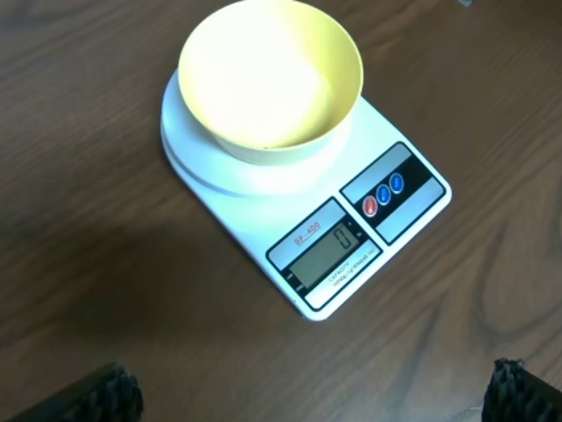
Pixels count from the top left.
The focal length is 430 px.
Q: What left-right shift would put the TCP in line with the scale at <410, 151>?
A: 74 millimeters right, approximately.
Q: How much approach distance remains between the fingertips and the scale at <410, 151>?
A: Around 266 millimeters to go.
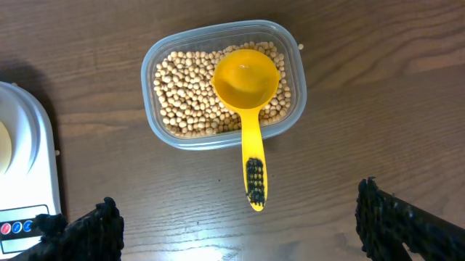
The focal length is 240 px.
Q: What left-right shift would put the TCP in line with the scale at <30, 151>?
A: 237 millimeters left, approximately.
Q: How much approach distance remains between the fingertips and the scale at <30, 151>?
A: Around 166 millimeters to go.
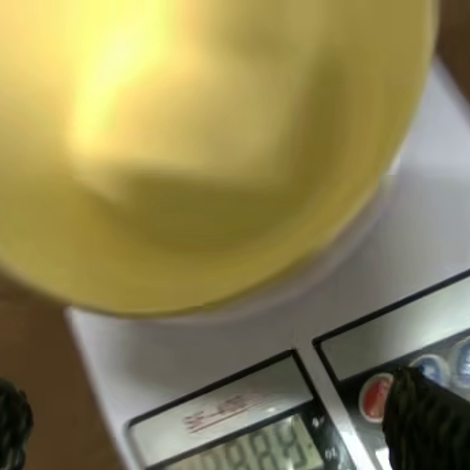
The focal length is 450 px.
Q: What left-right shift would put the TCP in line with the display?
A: 13 millimeters right, approximately.
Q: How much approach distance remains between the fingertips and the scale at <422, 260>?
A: Around 49 millimeters to go.
